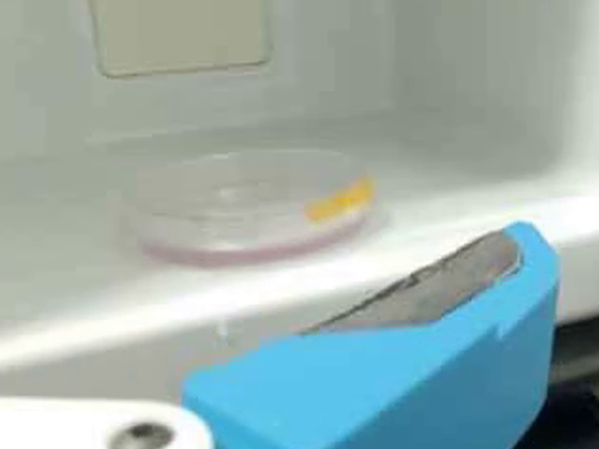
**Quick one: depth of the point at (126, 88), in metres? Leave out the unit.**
0.509

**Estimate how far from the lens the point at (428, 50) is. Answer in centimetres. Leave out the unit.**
50.1

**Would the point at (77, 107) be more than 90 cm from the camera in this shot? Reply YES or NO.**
NO

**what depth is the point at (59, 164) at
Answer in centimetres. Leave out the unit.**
47.3

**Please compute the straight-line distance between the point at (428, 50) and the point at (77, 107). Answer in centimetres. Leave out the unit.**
20.5

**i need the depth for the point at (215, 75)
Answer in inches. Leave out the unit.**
20.6

